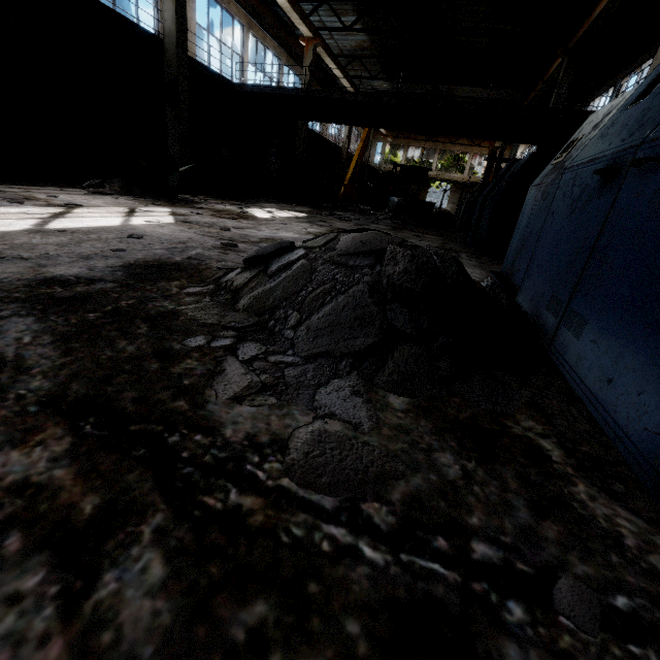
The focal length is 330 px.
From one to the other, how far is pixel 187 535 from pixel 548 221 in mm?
2910

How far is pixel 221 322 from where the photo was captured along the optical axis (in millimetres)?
1602

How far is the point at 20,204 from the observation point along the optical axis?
3.86 m

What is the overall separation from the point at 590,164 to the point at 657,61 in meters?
8.65

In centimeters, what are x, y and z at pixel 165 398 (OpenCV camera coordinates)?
(-51, 21, 102)

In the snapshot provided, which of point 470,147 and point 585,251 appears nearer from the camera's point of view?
point 585,251

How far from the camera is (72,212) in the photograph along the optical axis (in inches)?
152

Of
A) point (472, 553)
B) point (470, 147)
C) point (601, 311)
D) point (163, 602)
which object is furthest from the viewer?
point (470, 147)

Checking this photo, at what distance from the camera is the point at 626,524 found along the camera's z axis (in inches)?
32.7

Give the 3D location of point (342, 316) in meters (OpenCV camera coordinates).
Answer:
(0.06, -0.06, 1.50)

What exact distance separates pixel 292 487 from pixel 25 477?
576 millimetres

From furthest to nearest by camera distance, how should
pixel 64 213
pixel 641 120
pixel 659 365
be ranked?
pixel 64 213
pixel 641 120
pixel 659 365

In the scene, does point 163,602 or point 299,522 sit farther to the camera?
point 299,522

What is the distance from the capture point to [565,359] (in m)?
1.65

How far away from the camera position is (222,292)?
1934 mm

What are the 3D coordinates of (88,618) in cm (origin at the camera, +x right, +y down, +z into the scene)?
(-38, 45, 51)

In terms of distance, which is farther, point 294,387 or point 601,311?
point 601,311

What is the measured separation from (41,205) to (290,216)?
4658 mm

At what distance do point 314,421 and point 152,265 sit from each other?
193 centimetres

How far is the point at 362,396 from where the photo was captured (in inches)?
46.6

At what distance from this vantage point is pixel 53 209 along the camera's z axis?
12.6ft

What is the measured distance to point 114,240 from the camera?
9.41ft

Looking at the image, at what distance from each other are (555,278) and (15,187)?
7488 mm
